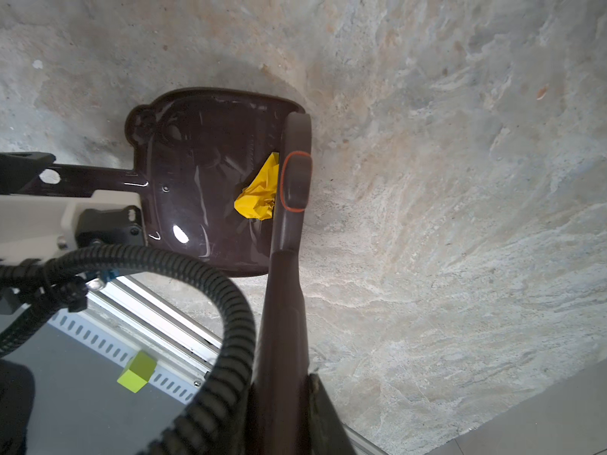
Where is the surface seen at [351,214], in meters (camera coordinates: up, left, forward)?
(0.011, -0.048, 0.281)

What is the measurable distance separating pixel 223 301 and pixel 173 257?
0.092ft

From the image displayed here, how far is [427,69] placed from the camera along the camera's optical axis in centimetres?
24.5

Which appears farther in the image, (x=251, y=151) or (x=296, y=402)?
(x=251, y=151)

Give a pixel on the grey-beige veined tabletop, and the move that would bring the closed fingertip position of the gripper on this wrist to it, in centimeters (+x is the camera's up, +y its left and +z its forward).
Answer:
(472,198), offset (8.3, -18.1, 19.8)

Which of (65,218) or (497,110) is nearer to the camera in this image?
(65,218)

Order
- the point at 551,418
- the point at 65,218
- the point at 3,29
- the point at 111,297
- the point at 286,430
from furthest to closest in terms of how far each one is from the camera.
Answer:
the point at 551,418, the point at 111,297, the point at 3,29, the point at 65,218, the point at 286,430

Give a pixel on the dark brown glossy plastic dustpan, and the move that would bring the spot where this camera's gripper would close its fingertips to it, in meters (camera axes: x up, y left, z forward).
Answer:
(195,177), offset (0.096, 0.078, 0.117)

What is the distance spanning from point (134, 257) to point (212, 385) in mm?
61

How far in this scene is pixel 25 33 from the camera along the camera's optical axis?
200mm

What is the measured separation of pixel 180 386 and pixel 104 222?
0.312 metres

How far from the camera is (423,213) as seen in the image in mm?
288

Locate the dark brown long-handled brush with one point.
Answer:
[293,177]

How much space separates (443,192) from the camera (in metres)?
0.283

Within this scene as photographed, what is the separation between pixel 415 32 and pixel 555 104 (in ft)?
0.462

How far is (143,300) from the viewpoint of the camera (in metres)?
0.293

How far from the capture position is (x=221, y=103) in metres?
0.198

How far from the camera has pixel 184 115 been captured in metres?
0.194

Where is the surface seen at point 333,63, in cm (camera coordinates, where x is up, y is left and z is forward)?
(13.1, -2.3, 23.5)

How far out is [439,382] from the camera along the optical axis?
376 millimetres
